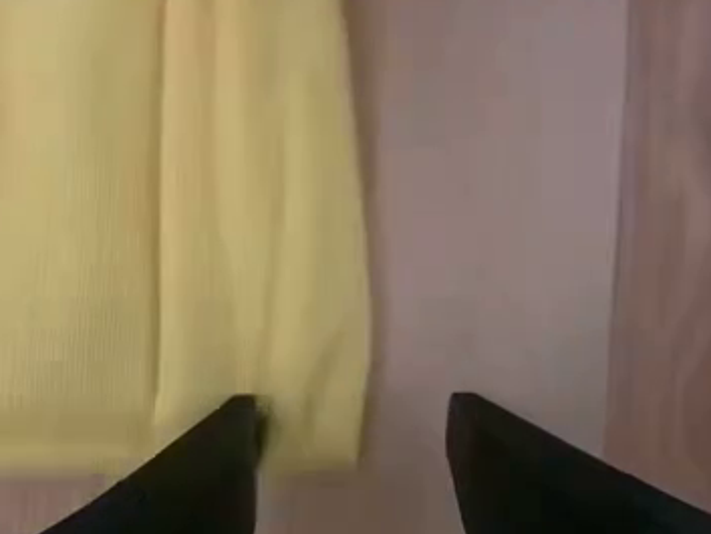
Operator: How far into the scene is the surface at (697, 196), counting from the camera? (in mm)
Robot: 122mm
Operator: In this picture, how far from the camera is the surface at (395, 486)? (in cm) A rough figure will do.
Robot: 12cm
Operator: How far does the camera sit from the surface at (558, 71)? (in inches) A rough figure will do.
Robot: 5in
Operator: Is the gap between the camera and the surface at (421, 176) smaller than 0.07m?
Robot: no
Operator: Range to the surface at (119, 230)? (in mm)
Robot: 125mm
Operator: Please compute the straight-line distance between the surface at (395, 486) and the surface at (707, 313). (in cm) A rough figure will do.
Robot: 6cm
